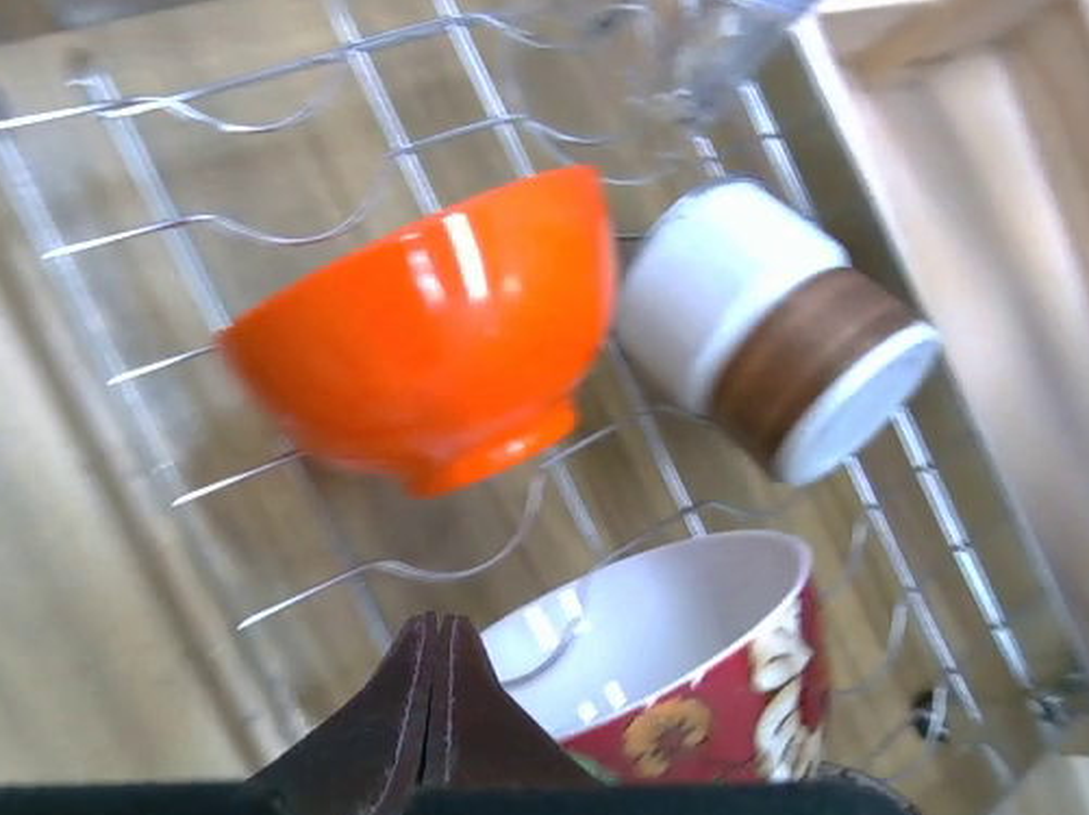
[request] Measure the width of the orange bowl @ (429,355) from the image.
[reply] 61 mm.
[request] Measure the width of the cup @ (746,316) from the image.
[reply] 68 mm.
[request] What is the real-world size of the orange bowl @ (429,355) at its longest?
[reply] 91 mm.
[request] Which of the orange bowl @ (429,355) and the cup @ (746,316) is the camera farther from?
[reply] The cup.
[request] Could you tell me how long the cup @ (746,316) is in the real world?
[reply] 100 mm.
